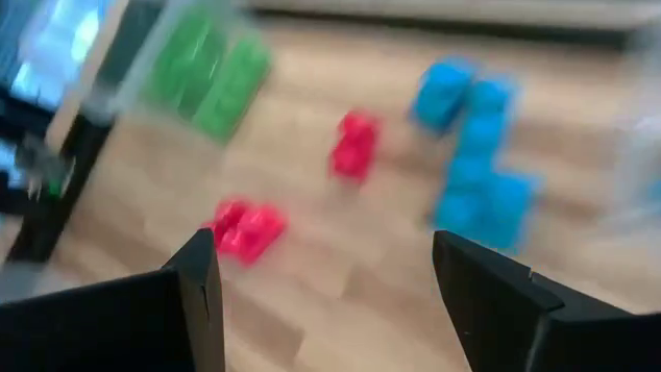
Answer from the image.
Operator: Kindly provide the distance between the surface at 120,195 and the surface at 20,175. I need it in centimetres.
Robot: Somewhere around 16.4 cm.
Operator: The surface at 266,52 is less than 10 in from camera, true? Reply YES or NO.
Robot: NO.
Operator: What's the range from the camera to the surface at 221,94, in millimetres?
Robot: Roughly 392 mm from the viewpoint.
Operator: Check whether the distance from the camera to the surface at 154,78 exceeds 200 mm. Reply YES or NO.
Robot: YES.
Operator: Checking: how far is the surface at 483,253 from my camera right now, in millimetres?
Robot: Around 85 mm.
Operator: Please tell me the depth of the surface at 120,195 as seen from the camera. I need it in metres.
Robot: The depth is 0.497 m.
